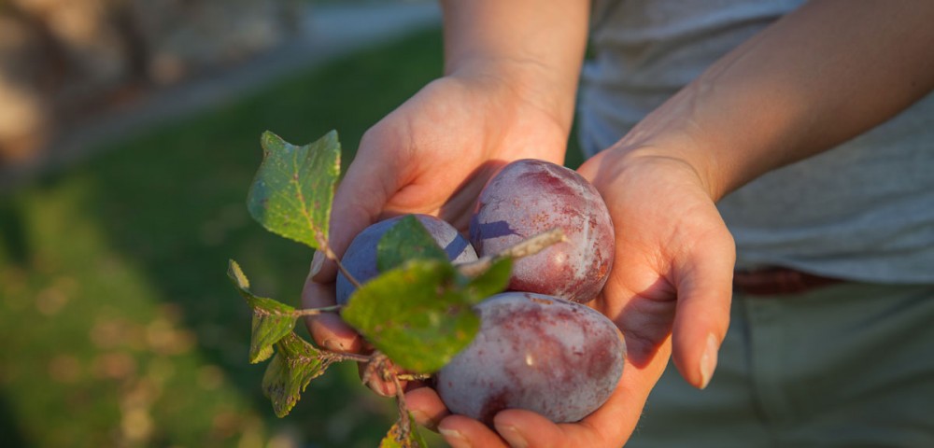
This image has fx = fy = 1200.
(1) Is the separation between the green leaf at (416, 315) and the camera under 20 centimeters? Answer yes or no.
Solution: No.
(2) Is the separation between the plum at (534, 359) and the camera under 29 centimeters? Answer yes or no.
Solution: No.
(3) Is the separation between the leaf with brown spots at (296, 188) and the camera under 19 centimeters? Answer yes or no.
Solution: No.
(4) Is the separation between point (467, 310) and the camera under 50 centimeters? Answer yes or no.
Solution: Yes.
